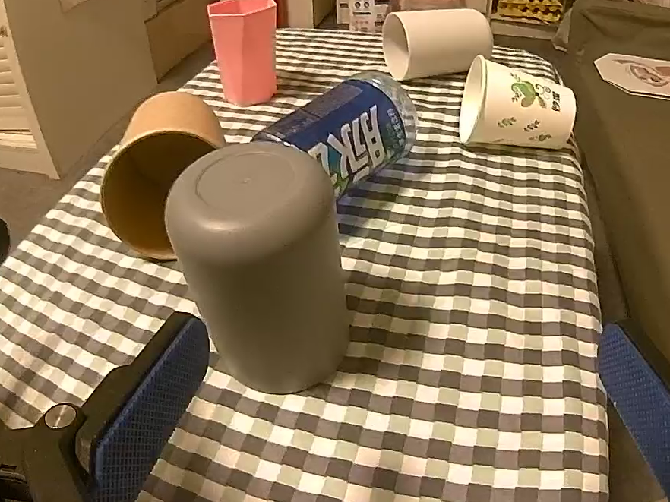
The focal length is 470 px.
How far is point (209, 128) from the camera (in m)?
0.265
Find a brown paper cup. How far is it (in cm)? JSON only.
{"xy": [156, 165], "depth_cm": 30.5}
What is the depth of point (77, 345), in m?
0.206
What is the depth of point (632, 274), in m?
0.655
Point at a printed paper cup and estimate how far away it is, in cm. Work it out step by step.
Position in the image: (516, 114)
Edges: (514, 147), (523, 71)
Size in pixels = √((523 - 514)² + (147 - 71)²) = 77 px
True size ≈ 6.0 cm
Distance = focal length × true size / size in pixels = 470 × 6.0 / 77 = 36.6 cm
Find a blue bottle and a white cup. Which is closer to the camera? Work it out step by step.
Blue bottle: at (349, 140), depth ≈ 28.4 cm
White cup: at (436, 41), depth ≈ 44.7 cm
Depths: 28.4 < 44.7
Closer: blue bottle
